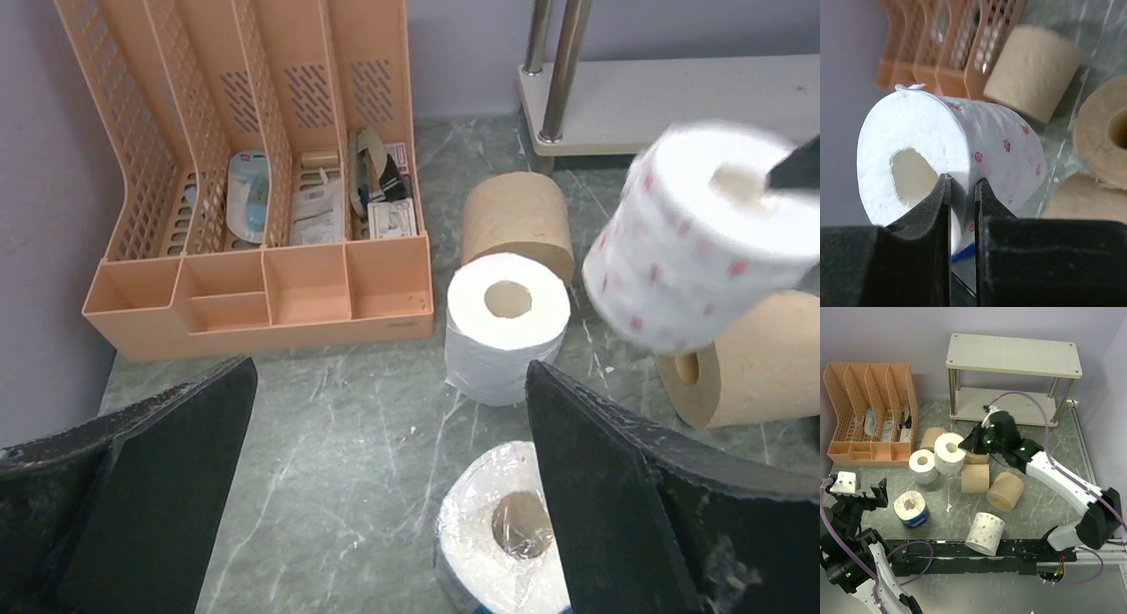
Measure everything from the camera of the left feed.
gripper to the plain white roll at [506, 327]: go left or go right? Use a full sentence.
To grasp the plain white roll at [506, 327], the jaws have to slide right.
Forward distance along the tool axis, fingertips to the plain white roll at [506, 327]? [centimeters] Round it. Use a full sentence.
The approach depth from the fingertips to the plain white roll at [506, 327] is about 18 cm.
